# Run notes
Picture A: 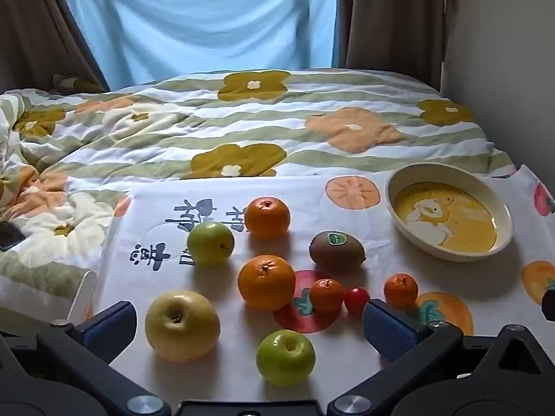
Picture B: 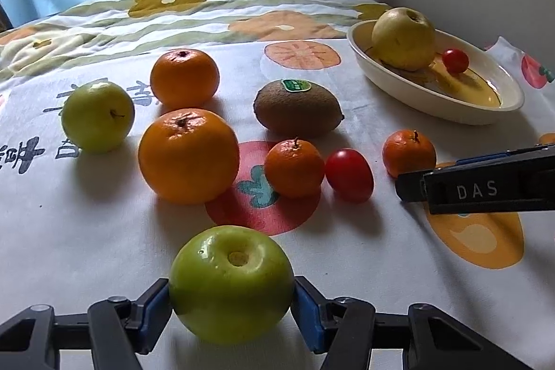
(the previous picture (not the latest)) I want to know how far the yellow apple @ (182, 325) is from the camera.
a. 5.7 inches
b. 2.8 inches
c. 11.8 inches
c
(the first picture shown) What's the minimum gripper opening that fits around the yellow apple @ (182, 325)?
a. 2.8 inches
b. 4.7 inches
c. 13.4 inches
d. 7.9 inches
a
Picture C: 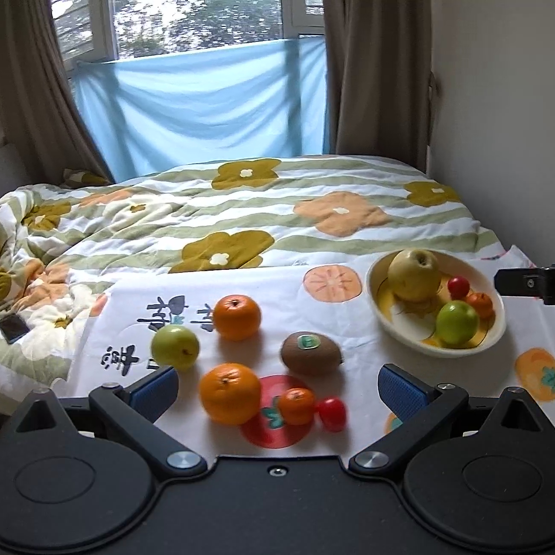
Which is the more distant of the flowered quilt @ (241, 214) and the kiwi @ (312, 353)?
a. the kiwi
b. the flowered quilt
b
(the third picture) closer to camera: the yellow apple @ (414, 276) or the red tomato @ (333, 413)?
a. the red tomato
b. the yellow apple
a
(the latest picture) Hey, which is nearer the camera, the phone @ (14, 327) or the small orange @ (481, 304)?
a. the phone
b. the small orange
b
